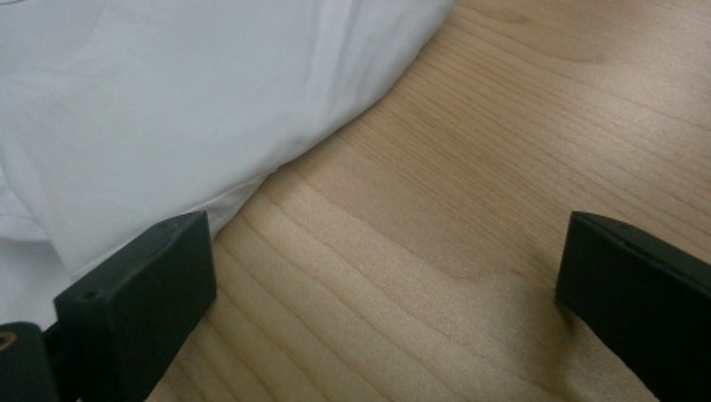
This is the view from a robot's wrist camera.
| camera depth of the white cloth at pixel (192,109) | 0.112 m |
